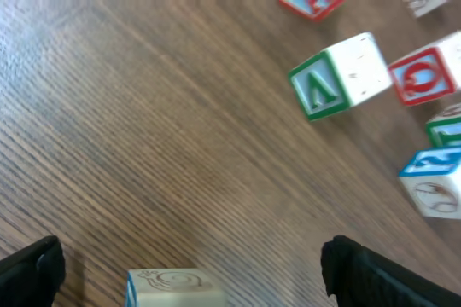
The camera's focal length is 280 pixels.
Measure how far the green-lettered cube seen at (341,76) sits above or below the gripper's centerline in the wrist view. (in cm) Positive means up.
+4.9
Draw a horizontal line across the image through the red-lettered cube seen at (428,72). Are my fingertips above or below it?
below
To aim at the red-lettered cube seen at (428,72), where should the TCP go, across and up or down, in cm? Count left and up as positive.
(-13.6, +4.4)
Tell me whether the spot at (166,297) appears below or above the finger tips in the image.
below
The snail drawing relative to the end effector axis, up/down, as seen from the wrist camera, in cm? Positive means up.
-0.9
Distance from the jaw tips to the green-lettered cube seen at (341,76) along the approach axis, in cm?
5.8
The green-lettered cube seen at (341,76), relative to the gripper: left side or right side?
right
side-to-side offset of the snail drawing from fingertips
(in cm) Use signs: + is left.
+0.6
